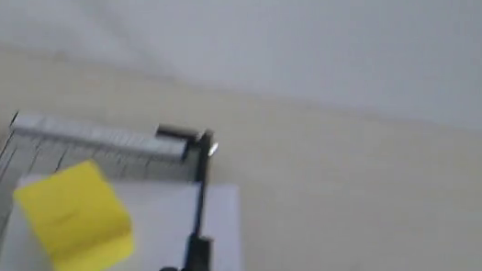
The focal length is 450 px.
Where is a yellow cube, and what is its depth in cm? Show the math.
Location: (79, 220)
Endpoints: (54, 174), (104, 268)
Size in pixels = sqrt((104 - 54)^2 + (268 - 174)^2) = 106 px
Actual size ≈ 7.9 cm
Depth = focal length * actual size / size in pixels = 450 * 7.9 / 106 = 33.5 cm
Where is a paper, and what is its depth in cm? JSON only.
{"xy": [161, 207], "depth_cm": 38.7}
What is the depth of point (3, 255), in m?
0.351
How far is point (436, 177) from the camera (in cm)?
47.6
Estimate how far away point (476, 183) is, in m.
0.475
